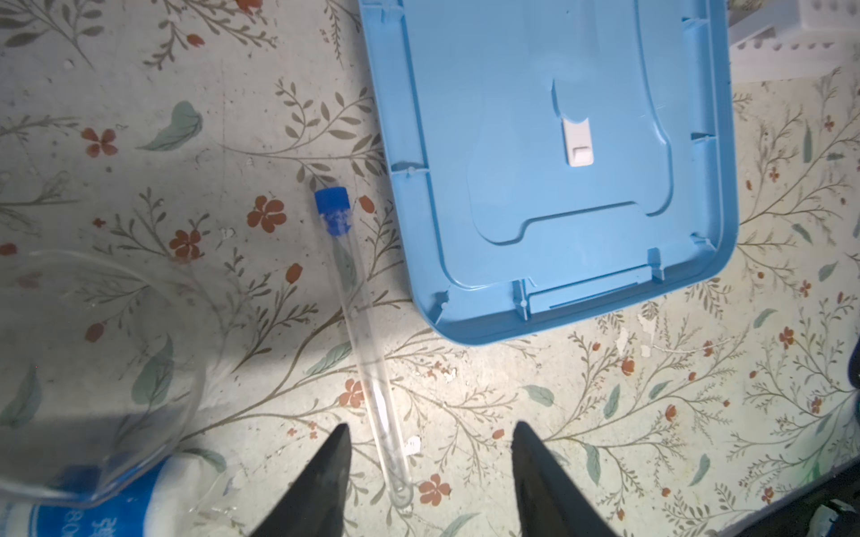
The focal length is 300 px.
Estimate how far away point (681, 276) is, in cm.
21.1
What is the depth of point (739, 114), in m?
0.238
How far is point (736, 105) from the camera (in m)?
0.237
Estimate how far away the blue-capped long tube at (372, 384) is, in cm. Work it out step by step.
Real span ≈ 17.1 cm
Edges: (326, 187), (403, 514)
Span in the image = √((403 - 326)² + (514 - 187)²) = 336 px
Distance from the camera = focal length · real span / span in the image = 300 · 17.1 / 336 = 15.3 cm
